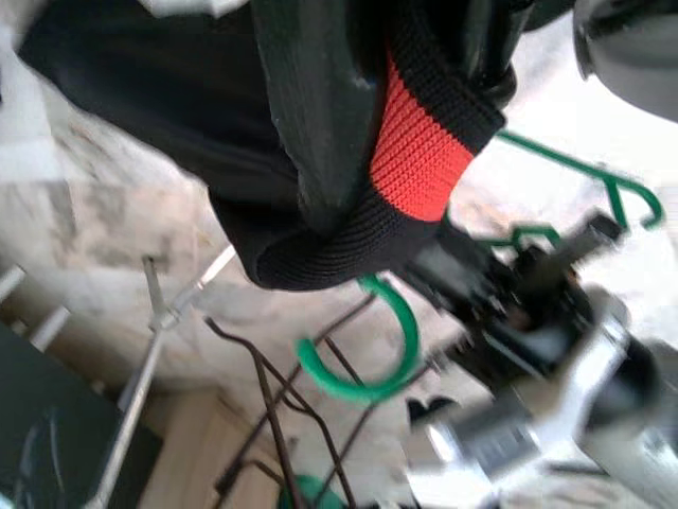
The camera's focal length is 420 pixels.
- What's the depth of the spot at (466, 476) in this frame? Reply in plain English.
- Its depth is about 17 centimeters.
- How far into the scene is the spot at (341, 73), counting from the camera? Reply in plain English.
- About 7 centimeters.
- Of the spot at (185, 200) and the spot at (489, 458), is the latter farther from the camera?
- nope
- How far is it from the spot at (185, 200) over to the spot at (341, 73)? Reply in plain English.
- About 105 centimeters apart.
